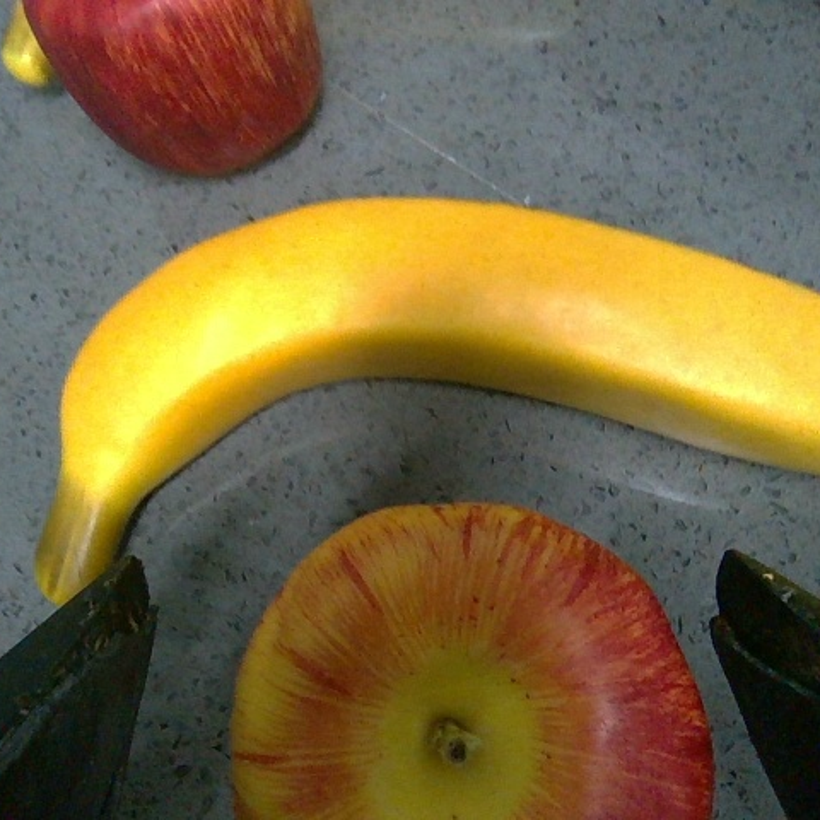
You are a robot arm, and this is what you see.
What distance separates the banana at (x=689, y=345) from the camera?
13.3cm
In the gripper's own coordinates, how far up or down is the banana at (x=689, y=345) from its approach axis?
up 1.5cm
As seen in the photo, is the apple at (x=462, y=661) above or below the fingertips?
below
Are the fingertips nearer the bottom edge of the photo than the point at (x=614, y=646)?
no
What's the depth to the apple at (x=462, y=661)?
8.2cm
